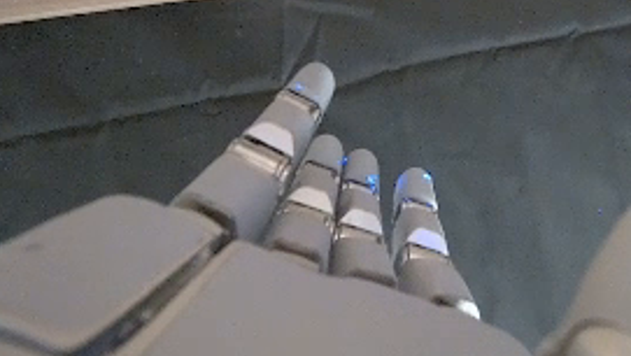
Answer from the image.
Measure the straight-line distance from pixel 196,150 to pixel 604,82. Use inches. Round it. 17 in
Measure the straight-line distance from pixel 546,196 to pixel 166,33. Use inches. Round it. 17 in
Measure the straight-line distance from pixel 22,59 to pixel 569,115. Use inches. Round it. 23 in
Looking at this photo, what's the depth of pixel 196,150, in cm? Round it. 58 cm
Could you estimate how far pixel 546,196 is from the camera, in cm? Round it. 48 cm
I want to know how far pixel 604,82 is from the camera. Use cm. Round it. 46 cm
